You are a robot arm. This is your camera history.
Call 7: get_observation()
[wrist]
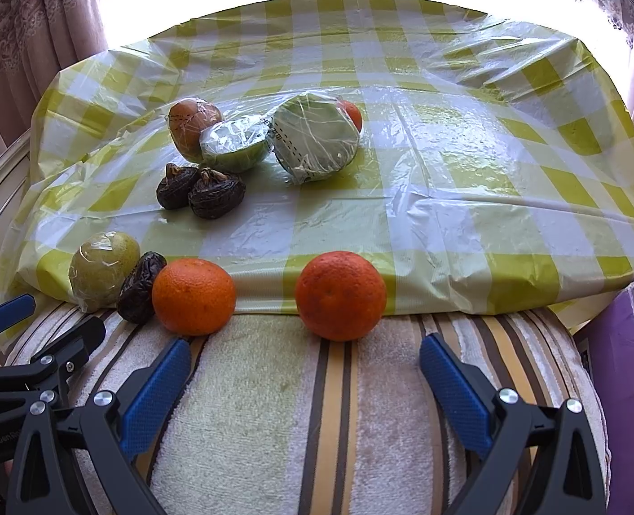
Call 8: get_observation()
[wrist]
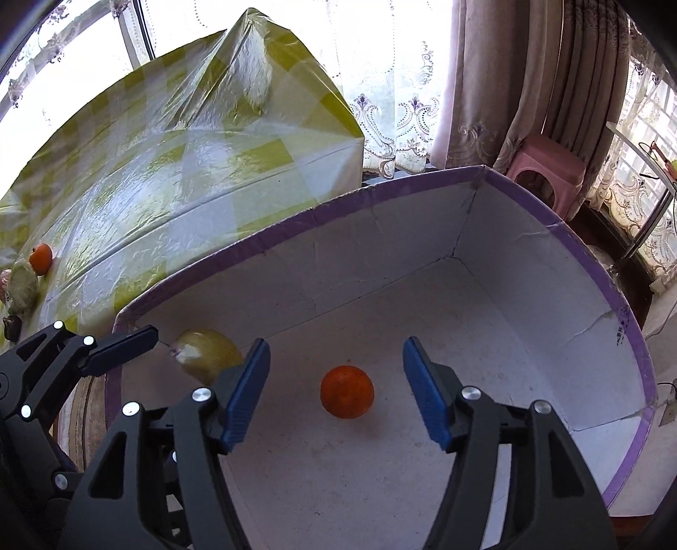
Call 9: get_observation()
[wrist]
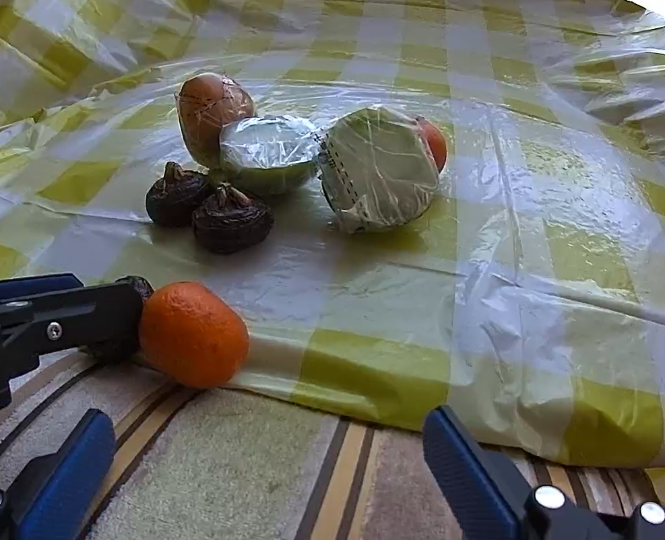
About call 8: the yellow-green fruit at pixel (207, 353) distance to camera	0.14 m
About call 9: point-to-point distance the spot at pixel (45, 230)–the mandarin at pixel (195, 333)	0.16 m
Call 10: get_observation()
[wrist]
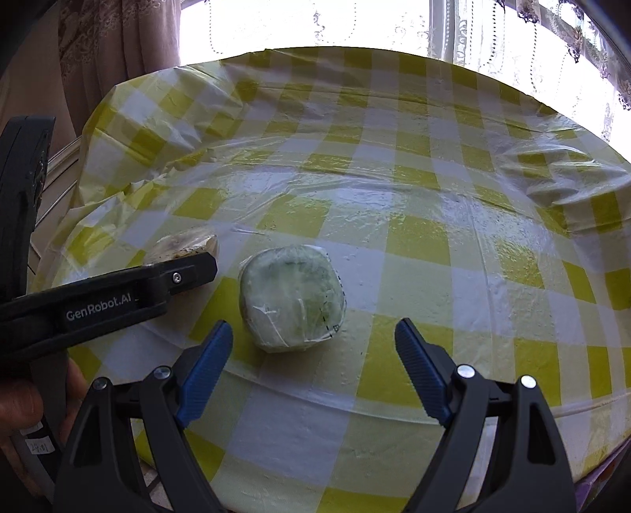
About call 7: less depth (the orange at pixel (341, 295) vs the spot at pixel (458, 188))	the orange at pixel (341, 295)
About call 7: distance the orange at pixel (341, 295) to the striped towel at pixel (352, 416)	0.05 m
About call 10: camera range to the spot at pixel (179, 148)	0.34 m
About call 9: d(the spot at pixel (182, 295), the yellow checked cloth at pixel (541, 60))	0.53 m
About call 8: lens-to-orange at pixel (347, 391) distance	0.17 m
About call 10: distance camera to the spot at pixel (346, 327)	0.15 m
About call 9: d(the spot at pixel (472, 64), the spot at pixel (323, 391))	0.45 m
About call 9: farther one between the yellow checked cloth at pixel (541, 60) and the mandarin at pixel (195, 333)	the yellow checked cloth
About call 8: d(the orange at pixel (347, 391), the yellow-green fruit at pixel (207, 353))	0.09 m
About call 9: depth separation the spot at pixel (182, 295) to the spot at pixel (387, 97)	0.22 m
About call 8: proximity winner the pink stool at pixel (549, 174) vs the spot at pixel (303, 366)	the spot at pixel (303, 366)
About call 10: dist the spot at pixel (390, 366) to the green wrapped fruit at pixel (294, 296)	0.07 m
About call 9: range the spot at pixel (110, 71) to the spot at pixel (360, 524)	0.55 m
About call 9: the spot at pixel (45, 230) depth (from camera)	0.22 m
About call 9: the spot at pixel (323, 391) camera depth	0.15 m
